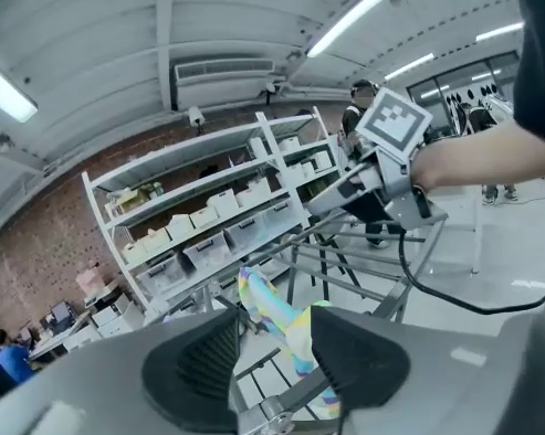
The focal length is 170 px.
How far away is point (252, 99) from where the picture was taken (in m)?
2.390

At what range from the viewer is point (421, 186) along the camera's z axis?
165 mm

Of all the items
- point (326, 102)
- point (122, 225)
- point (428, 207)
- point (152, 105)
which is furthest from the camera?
point (326, 102)

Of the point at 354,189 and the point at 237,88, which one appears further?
the point at 237,88

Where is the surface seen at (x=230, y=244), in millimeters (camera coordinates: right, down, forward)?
(-470, 301, 1822)

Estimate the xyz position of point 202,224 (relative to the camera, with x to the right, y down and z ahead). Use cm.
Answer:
(-66.5, 6.5, 153.2)

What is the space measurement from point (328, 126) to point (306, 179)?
6.600 ft

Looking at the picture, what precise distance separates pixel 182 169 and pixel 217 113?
103.0cm

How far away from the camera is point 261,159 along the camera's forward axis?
185.5 centimetres

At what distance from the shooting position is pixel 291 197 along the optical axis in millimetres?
2015

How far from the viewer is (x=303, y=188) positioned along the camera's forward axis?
9.309 feet

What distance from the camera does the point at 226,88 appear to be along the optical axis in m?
1.904

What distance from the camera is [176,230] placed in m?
1.463

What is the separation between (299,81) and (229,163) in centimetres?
229.4

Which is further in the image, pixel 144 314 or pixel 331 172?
pixel 331 172

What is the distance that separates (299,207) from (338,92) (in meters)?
2.918

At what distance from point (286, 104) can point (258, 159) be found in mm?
1863

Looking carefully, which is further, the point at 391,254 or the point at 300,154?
the point at 300,154

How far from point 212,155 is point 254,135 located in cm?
64.0

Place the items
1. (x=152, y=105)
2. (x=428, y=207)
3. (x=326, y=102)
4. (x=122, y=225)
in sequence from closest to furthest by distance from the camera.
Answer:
1. (x=428, y=207)
2. (x=122, y=225)
3. (x=152, y=105)
4. (x=326, y=102)

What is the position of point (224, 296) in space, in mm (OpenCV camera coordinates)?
(-468, 768, 1499)

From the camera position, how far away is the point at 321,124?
7.663 feet

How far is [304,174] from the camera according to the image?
2215 millimetres
